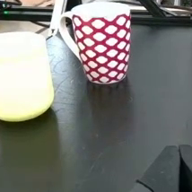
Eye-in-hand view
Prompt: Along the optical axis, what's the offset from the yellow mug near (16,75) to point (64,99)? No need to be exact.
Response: 9 cm

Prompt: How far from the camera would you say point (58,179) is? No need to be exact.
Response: 29 cm

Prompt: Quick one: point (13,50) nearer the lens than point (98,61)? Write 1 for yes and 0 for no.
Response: 1

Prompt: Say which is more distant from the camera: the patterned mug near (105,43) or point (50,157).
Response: the patterned mug near (105,43)

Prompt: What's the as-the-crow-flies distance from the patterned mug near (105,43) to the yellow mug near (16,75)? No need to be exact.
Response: 13 cm

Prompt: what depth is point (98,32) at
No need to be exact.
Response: 41 cm

